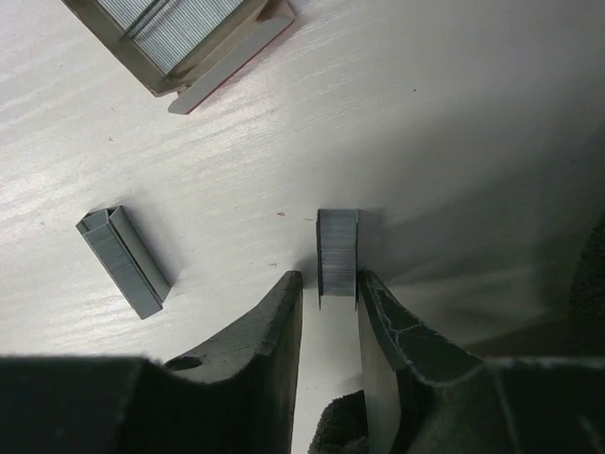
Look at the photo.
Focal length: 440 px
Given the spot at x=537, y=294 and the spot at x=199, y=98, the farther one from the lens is the spot at x=537, y=294.
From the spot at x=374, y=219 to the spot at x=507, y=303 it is 5.9cm.
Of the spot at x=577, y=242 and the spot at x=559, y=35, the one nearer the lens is the spot at x=559, y=35.
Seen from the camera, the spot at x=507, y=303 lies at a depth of 15.0cm.
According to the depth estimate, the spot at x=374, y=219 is 13.7cm from the camera.
